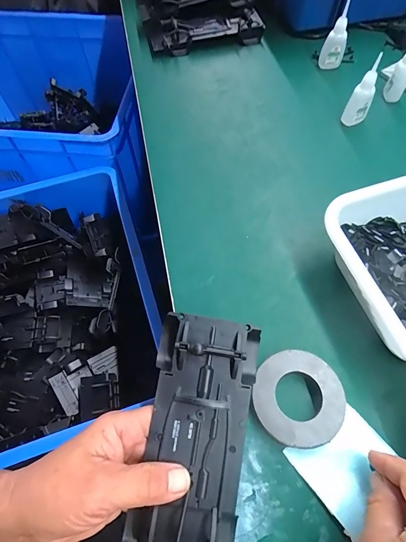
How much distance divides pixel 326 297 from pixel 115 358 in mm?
420

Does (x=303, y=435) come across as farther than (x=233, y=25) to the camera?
No

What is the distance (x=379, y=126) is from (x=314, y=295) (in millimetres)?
309

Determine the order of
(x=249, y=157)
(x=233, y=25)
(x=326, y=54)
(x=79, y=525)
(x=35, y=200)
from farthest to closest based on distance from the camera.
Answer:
(x=35, y=200) > (x=233, y=25) > (x=326, y=54) > (x=249, y=157) > (x=79, y=525)

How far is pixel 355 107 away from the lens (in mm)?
424

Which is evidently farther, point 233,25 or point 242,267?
point 233,25

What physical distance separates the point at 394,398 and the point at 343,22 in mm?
521

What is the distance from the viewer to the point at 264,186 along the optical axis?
1.300 ft

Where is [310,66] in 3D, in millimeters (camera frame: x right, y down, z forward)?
(177, -338, 511)

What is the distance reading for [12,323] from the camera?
1.858ft

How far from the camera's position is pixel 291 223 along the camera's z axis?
0.370m

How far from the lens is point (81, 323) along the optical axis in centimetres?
59.1

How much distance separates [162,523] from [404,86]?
593 mm

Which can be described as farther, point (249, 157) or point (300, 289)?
point (249, 157)

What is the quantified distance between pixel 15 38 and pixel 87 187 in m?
0.567

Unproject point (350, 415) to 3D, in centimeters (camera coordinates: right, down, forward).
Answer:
(12.7, 12.4, 26.7)

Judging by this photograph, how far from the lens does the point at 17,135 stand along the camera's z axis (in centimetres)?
61.5

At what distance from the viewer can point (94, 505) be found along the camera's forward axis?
18.0 cm

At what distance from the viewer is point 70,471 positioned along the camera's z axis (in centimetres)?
19.2

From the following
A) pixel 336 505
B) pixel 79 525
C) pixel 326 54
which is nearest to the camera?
pixel 79 525

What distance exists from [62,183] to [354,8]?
61.9cm

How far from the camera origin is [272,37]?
550 millimetres

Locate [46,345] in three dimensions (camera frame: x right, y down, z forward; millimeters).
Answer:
(-292, 138, 577)
